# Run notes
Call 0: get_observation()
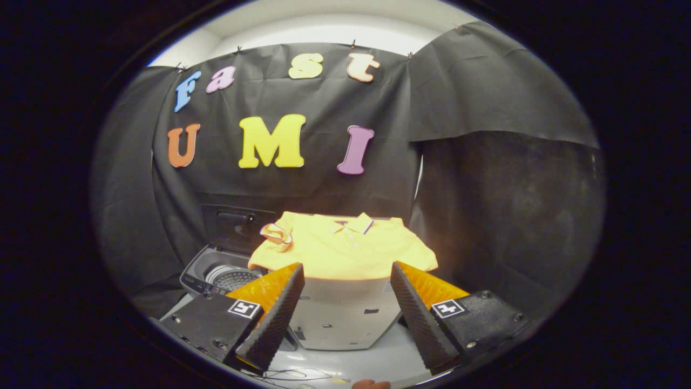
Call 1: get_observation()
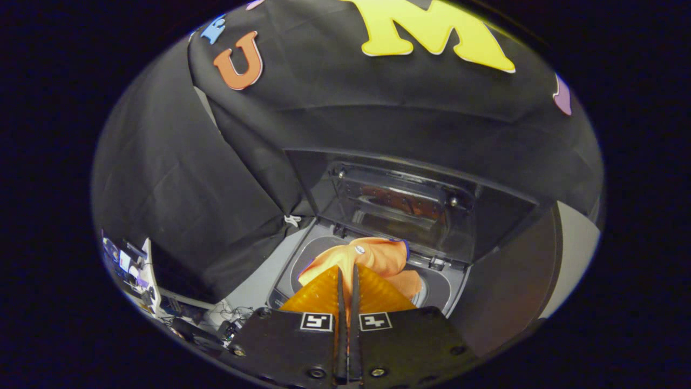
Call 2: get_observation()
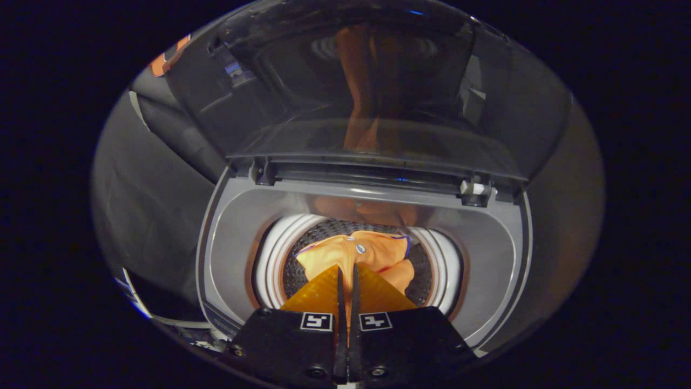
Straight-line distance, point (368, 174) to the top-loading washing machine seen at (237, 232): 18.7 cm.
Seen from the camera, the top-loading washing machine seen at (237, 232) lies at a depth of 19.2 cm.
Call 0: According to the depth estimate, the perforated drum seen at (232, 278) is 53.4 cm from the camera.
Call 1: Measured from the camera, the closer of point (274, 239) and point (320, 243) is point (320, 243).
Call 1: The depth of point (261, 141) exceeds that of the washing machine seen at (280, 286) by 41.6 cm.
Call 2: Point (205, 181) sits 65.4 cm from the camera.
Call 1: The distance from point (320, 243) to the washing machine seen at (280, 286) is 15.9 cm.
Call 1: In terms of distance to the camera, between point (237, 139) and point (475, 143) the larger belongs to point (237, 139).
